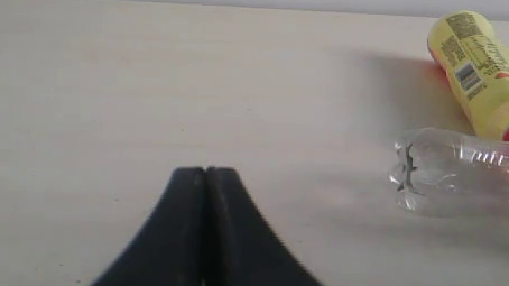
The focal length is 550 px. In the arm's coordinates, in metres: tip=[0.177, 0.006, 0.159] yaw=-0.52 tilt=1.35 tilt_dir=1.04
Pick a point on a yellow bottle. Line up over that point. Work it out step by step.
Yellow bottle: at (487, 70)
Spot straight below the gripper: below the picture
Error right in the picture ~ 0.258 m
Error up in the picture ~ 0.323 m
Picture right, in the arm's axes = (cos(yaw), sin(yaw)) = (cos(-0.52), sin(-0.52)) = (0.868, -0.497)
Picture up, in the arm's axes = (-sin(yaw), cos(yaw)) = (0.497, 0.868)
Move = error right * picture right + error up * picture up = 0.258 * (0.868, -0.497) + 0.323 * (0.497, 0.868) = (0.384, 0.152) m
Target = tip + move = (0.177, 0.006) + (0.384, 0.152) = (0.561, 0.158) m
Distance to move = sqrt(0.384**2 + 0.152**2) = 0.413 m
Already lined up (within 0.02 m)? 0.413 >= 0.02, so no
